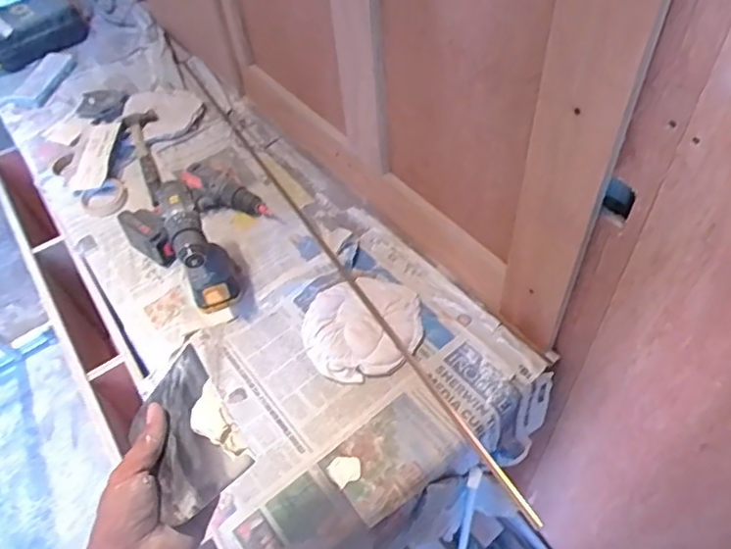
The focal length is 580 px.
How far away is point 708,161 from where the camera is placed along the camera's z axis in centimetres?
53.8

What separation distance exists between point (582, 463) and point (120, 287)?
91.9cm

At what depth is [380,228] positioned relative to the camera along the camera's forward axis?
1108 mm

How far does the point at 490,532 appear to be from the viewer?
124.5cm

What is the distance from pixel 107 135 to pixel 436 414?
3.265 feet

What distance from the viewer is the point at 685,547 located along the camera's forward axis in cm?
92.7

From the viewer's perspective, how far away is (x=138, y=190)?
1.280 m

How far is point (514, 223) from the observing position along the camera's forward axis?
0.806m

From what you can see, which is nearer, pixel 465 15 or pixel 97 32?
pixel 465 15

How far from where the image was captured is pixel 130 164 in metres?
1.297

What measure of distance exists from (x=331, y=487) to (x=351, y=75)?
2.208ft

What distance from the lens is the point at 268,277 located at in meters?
1.062

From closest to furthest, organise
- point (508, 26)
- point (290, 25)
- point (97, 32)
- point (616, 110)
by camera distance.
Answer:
point (616, 110)
point (508, 26)
point (290, 25)
point (97, 32)

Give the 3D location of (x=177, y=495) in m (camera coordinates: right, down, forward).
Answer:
(-0.152, 0.179, 0.468)

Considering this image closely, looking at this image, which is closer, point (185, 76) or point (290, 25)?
point (290, 25)

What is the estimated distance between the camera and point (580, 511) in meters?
1.163

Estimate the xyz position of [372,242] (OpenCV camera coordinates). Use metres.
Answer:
(0.014, -0.061, 1.099)

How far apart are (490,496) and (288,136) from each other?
870 millimetres

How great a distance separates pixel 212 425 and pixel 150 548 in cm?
10.1

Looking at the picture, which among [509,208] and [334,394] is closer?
[509,208]

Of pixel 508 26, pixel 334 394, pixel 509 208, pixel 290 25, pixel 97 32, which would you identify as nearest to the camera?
pixel 508 26

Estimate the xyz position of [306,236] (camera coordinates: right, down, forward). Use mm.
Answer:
(-114, -72, 1110)

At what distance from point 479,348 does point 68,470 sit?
1282mm
